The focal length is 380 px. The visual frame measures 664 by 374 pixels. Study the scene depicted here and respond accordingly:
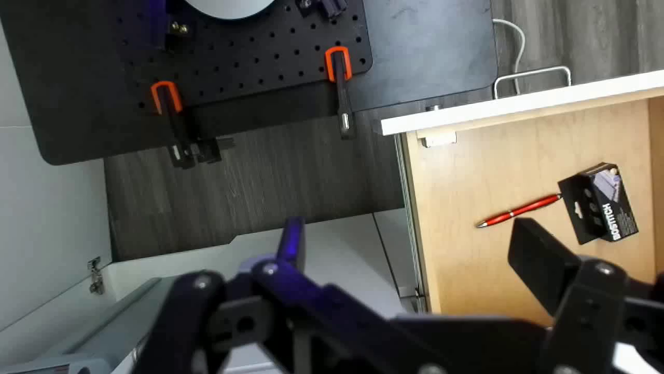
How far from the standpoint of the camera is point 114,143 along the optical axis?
509 mm

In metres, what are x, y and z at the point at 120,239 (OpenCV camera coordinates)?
(-0.753, 0.178, 1.338)

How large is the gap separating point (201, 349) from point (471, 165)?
0.55 m

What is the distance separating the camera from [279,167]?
1.27 meters

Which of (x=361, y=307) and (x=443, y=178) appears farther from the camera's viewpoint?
(x=443, y=178)

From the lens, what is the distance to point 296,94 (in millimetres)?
487

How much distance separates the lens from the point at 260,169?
1.28 m

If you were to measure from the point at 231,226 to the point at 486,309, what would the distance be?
3.066ft

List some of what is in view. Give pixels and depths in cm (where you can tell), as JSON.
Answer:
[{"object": "red pen", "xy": [518, 210]}, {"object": "black Bostitch box", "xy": [602, 205], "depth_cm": 54.5}]

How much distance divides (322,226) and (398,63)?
2.539ft

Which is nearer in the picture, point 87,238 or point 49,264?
point 49,264

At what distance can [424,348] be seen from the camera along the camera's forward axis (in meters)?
0.07

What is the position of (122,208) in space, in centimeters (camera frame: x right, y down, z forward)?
(-73.5, 6.9, 131.5)

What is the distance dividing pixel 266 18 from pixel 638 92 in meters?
0.47

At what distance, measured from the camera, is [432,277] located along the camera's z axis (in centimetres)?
53.2

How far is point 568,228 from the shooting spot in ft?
1.95

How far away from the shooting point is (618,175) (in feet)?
1.77

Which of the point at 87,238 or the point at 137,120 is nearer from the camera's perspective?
the point at 137,120
